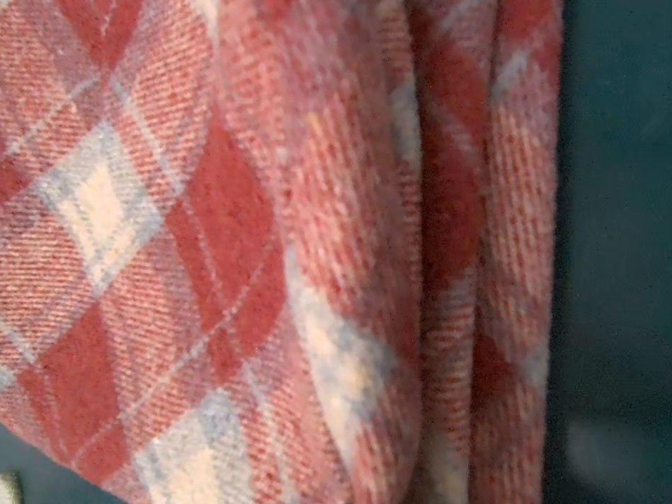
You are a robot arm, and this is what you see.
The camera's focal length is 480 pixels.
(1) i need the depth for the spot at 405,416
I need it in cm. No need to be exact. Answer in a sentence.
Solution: The spot at 405,416 has a depth from the camera of 8 cm.
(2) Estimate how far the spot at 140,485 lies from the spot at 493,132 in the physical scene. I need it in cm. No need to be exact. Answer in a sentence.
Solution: The real-world distance between the spot at 493,132 and the spot at 140,485 is approximately 13 cm.
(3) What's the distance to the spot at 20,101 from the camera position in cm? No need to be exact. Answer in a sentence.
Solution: From the lens, the spot at 20,101 is about 17 cm away.
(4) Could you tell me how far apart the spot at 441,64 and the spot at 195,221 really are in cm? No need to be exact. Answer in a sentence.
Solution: The spot at 441,64 and the spot at 195,221 are 7 cm apart.
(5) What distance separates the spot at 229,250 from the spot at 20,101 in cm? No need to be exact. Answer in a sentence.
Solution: The actual distance between the spot at 229,250 and the spot at 20,101 is close to 10 cm.
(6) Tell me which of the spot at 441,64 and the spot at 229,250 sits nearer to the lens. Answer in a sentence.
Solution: Between the spot at 229,250 and the spot at 441,64, the nearer to the camera turns out to be the spot at 441,64.
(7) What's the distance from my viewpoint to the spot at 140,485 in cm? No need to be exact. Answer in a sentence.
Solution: The depth of the spot at 140,485 is 14 cm.
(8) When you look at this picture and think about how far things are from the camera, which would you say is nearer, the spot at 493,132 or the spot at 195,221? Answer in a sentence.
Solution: Looking at the spot at 493,132 and the spot at 195,221, the camera sits closer to the spot at 493,132.
